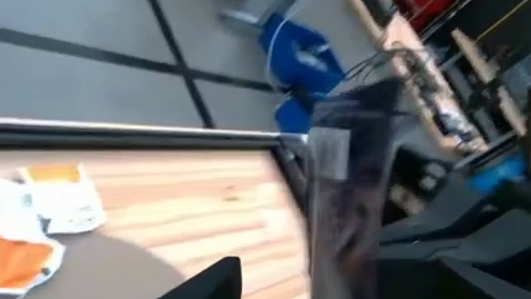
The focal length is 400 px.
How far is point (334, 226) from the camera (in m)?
0.110
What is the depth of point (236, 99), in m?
2.235
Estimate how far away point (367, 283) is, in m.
0.106
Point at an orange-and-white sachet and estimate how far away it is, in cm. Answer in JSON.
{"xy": [68, 203], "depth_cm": 40.6}
